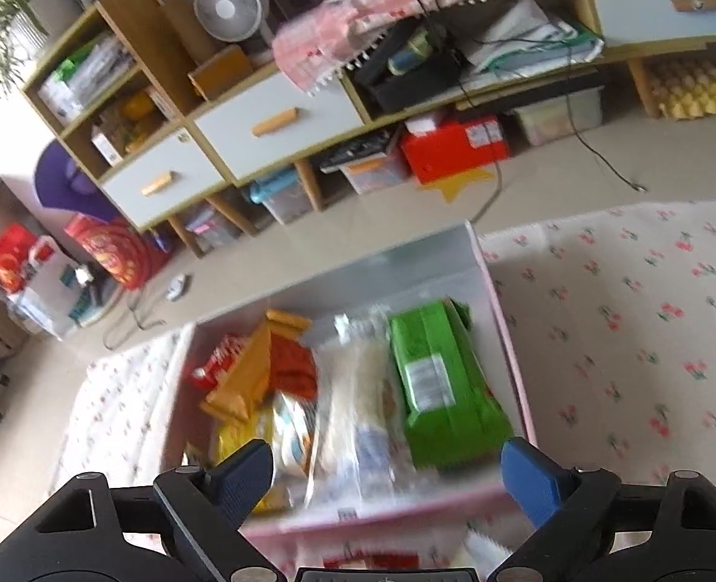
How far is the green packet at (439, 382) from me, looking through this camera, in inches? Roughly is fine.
I'd estimate 9 inches.
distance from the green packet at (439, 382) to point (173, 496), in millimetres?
Somewhere around 175 millimetres.
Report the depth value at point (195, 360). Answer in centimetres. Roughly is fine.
The depth is 36 centimetres.
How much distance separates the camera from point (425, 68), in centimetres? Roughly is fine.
83 centimetres or so.
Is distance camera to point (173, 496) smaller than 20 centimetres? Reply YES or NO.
YES
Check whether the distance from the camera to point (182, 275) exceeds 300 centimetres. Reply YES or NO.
NO
